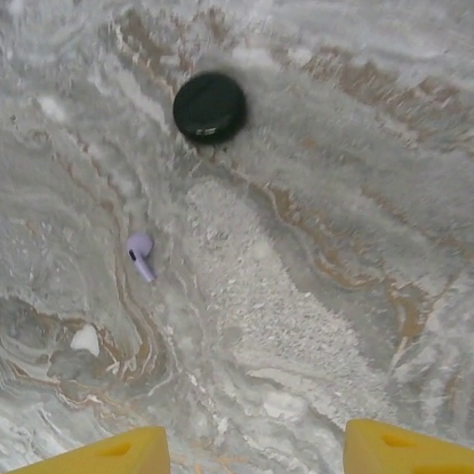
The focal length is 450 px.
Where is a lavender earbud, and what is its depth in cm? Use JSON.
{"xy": [138, 242], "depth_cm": 28.4}
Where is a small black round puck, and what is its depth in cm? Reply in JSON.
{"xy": [209, 105], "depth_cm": 28.0}
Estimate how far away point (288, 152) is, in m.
0.28
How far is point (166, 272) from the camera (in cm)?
28.3
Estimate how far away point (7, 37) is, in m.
0.36
